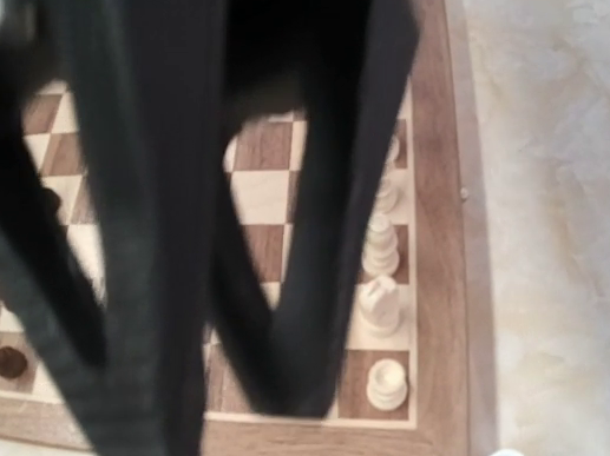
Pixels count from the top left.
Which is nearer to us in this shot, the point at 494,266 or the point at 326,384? The point at 326,384
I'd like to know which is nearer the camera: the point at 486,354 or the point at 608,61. The point at 486,354
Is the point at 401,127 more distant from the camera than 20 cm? Yes
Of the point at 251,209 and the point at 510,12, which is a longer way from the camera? The point at 510,12
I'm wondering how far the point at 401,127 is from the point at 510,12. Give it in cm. ~13.4 cm
